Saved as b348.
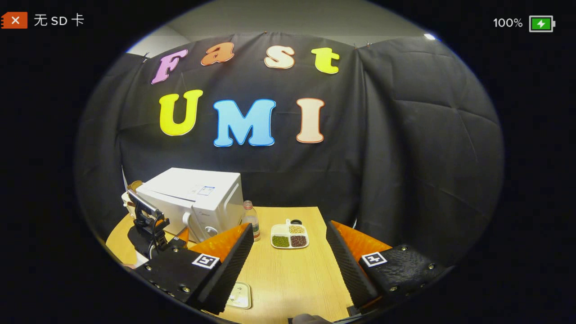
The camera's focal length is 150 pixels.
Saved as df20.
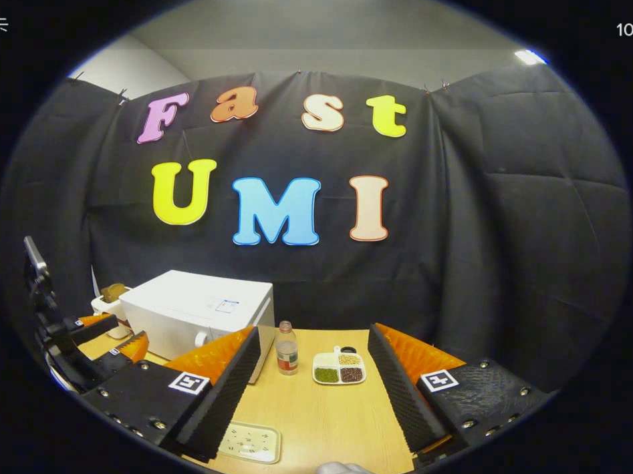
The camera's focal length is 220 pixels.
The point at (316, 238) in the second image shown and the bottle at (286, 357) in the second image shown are fifty-two centimetres apart.
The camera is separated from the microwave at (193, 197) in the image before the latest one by thirty-eight centimetres.
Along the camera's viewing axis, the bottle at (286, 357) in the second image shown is forty-seven centimetres out.
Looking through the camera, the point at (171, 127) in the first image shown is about sixty-three centimetres away.
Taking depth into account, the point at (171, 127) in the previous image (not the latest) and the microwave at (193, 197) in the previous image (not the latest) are sixty-one centimetres apart.
